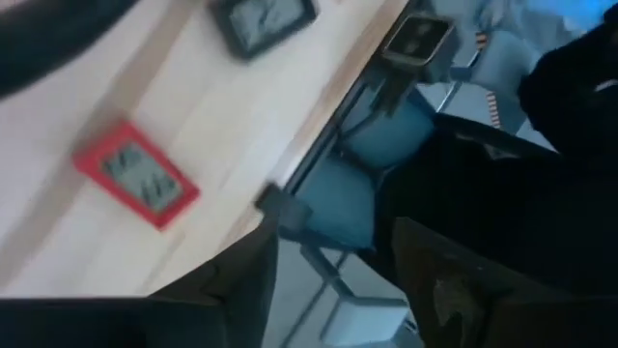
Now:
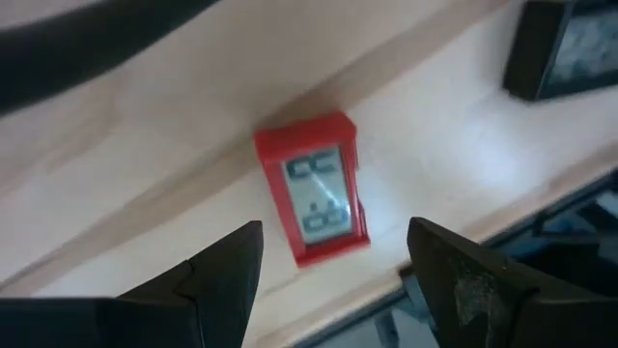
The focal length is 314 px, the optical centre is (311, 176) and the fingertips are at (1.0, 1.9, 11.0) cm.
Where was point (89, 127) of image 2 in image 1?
out of view
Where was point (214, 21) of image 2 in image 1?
out of view
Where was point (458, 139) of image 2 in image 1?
[225, 101]
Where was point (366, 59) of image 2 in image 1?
[123, 78]
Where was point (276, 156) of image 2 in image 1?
[89, 162]
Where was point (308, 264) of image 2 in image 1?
[164, 223]
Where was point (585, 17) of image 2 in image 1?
[242, 2]
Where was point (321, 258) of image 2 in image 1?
[170, 215]
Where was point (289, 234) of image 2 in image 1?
[136, 209]
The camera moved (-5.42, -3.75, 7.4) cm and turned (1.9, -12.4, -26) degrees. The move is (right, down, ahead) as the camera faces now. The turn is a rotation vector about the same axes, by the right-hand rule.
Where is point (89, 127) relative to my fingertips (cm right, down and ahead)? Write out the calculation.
Match in image 1: out of view, so can't triangulate
Depth ≈ 10.3 cm
Right of the camera = (x - centre x) * depth / focal length = (89 - 311) * 10.3 / 314 = -7.3 cm
Down from the camera = (y - centre y) * depth / focal length = (127 - 176) * 10.3 / 314 = -1.6 cm
From the fingertips = (right, down, depth) - fingertips = (-7.3, -1.6, 10.3) - (1.0, 1.9, 11.0) = (-8.3, -3.5, -0.7) cm
Between the fingers? no
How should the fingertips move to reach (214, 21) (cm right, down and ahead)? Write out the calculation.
Match in image 1: out of view, so can't triangulate
Depth ≈ 9.5 cm
Right of the camera = (x - centre x) * depth / focal length = (214 - 311) * 9.5 / 314 = -2.9 cm
Down from the camera = (y - centre y) * depth / focal length = (21 - 176) * 9.5 / 314 = -4.7 cm
From the fingertips = (right, down, depth) - fingertips = (-2.9, -4.7, 9.5) - (1.0, 1.9, 11.0) = (-3.9, -6.6, -1.5) cm
Between the fingers? no
